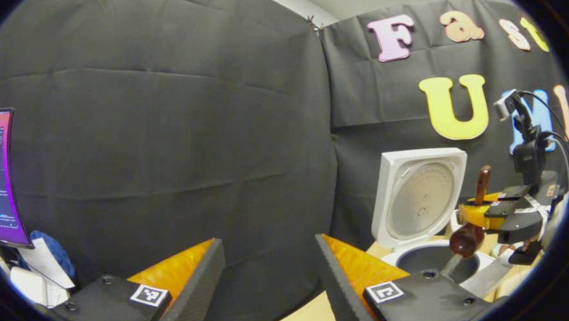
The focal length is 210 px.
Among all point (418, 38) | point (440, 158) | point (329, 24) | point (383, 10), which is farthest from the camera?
point (329, 24)

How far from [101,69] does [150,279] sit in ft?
2.194

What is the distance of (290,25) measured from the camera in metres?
1.025

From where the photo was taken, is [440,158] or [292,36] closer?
[440,158]

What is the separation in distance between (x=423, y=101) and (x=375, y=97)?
0.281 m

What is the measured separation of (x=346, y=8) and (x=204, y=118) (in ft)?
10.083

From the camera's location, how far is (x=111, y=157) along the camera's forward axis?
431 mm

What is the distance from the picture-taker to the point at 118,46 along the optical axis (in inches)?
15.61

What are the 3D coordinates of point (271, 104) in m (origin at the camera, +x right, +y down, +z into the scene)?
(-0.055, -0.280, 0.879)

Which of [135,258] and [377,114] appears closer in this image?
[135,258]

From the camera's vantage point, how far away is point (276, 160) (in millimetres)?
891

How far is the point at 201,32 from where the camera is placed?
0.617m

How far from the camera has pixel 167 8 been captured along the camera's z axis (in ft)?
1.609

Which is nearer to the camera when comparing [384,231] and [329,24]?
[384,231]

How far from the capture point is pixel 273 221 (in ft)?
2.852

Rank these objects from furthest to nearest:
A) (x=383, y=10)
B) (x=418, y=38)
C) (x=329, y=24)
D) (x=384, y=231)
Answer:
(x=329, y=24) → (x=383, y=10) → (x=418, y=38) → (x=384, y=231)

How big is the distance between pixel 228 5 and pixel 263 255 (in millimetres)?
1331

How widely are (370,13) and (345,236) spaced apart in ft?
5.338

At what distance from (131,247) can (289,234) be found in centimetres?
69.0

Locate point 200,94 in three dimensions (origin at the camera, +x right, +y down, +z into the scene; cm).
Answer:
(-28.6, -25.5, 63.2)

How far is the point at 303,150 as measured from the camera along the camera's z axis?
39.88 inches

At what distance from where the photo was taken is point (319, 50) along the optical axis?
3.973 ft

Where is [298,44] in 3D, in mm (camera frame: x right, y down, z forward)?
(98, -776, 1053)
